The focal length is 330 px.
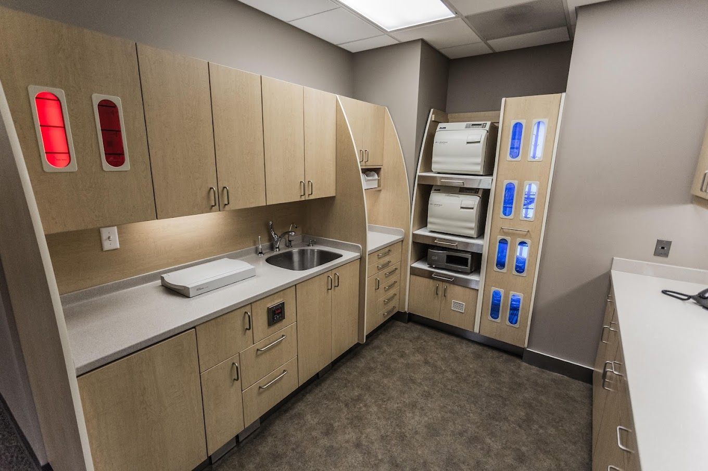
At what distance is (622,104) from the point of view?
2.16 m

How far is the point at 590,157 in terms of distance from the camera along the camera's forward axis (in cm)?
231

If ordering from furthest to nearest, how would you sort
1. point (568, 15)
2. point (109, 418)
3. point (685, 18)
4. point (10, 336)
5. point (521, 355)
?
1. point (521, 355)
2. point (568, 15)
3. point (685, 18)
4. point (10, 336)
5. point (109, 418)

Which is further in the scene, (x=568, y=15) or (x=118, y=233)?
(x=568, y=15)

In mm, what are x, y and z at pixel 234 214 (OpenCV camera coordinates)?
(-859, -152, 2354)

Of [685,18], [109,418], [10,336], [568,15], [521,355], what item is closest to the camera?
[109,418]

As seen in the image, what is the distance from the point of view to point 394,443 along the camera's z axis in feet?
6.42

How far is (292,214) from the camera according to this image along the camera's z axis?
283 cm

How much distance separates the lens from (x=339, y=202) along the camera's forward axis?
2670mm

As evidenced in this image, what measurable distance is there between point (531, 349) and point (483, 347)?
39 centimetres

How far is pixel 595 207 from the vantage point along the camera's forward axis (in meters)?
2.34

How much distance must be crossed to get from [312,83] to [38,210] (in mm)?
2283

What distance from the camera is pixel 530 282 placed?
2.66 metres

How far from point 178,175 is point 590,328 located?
117 inches

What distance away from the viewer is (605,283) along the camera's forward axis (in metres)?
2.37

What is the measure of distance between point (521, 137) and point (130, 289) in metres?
2.84

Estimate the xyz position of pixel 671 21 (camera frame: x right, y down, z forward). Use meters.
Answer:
(1.91, -1.29, 1.97)

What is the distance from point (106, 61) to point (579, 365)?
348cm

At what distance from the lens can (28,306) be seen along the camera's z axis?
130cm

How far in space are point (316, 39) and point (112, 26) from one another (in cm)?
164

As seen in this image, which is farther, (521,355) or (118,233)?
(521,355)

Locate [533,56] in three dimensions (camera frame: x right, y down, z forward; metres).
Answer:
(1.67, -1.67, 3.05)
